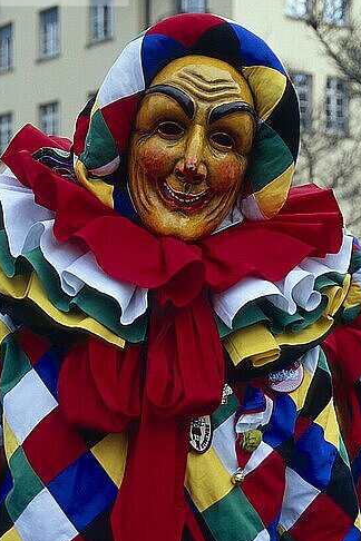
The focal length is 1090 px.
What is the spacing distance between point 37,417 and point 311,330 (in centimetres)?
55

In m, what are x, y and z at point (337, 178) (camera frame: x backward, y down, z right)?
(-11.07, -0.94, 1.60)

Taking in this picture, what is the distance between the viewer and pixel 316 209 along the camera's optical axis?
7.45ft

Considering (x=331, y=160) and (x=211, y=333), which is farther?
(x=331, y=160)

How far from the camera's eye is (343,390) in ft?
10.4

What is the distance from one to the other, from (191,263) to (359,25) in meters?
6.70

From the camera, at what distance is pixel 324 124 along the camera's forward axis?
11393 millimetres

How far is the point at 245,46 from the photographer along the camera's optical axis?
6.97 ft

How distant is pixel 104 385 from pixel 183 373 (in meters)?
0.14

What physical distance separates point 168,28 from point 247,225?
0.42 m

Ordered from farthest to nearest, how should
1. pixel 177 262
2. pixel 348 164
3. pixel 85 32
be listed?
pixel 85 32, pixel 348 164, pixel 177 262

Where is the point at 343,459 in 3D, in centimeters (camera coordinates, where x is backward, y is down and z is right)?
(-224, 39, 34)

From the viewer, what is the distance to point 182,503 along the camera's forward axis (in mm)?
1982

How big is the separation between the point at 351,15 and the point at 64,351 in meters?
8.55

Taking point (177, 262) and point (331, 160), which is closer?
point (177, 262)

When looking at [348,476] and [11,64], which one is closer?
[348,476]

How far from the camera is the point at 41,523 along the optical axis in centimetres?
200

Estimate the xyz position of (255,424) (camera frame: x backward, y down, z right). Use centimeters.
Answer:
(-208, 30, 14)

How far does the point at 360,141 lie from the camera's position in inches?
472

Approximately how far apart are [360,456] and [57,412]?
1328mm

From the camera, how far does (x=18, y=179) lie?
2181mm

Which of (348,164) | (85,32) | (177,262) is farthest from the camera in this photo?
(85,32)

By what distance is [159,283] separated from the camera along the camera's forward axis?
1.97 meters
